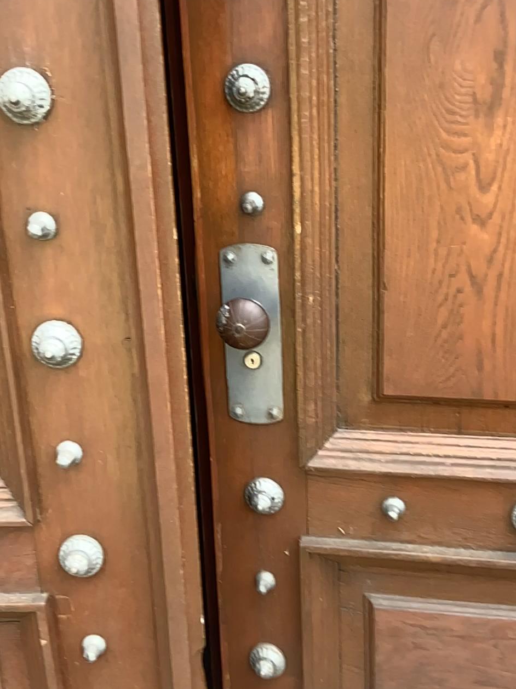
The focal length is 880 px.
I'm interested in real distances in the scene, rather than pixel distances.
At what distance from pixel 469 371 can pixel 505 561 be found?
31 centimetres

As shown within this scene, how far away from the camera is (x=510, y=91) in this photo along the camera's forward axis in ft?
3.54

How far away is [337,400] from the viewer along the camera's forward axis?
1.29 meters

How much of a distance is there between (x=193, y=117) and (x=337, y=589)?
2.49 ft

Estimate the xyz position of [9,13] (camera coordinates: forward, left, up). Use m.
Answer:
(0.98, 0.28, 0.37)

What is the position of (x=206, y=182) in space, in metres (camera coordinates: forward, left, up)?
(1.19, 0.07, 0.22)

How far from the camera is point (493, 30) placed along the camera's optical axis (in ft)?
3.47

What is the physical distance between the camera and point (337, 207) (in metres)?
1.19

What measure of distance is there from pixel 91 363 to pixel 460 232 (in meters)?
0.51

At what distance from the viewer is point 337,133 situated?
1.15 metres

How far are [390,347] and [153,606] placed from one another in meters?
0.49

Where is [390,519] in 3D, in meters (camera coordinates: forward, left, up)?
(1.32, -0.20, -0.26)

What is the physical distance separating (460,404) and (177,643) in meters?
0.52

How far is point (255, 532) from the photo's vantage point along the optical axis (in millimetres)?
1375

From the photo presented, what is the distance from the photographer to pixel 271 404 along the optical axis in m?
1.28

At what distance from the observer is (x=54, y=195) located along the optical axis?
105cm

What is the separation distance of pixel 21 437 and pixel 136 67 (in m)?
0.51

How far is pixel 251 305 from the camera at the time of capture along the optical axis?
122cm
